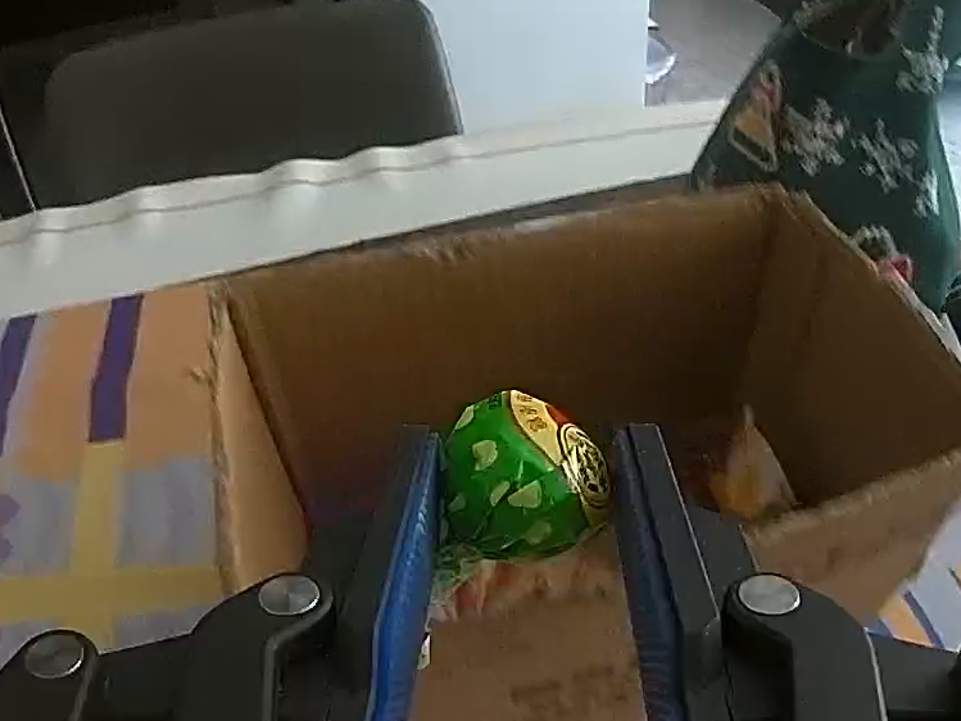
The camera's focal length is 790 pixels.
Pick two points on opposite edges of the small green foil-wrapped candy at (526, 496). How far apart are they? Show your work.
Actual size ≈ 2.6 cm
Edges: (526, 394), (526, 557)
Size in pixels = 557 - 394 = 163 px
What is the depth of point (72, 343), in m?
0.467
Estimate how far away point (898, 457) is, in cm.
27.1
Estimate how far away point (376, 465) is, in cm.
34.9
